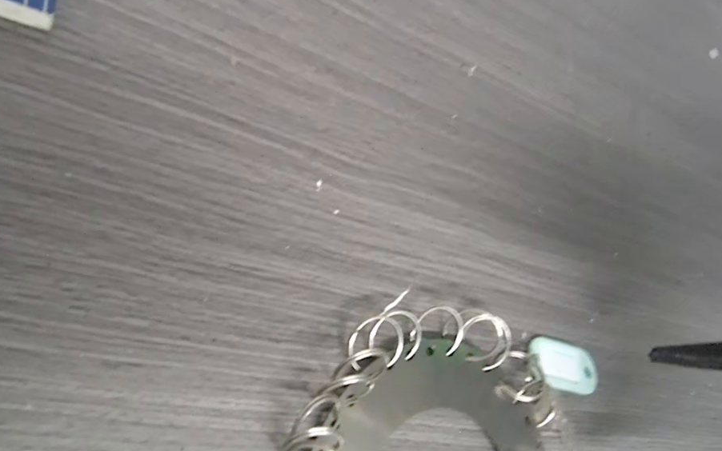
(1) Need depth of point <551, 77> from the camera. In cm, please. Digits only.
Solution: 33.0
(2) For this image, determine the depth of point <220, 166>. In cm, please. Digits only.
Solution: 19.3
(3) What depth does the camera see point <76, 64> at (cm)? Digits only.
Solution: 16.6
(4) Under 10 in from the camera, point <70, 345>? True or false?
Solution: True
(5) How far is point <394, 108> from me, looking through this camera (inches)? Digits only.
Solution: 9.9
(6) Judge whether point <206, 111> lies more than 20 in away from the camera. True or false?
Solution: False
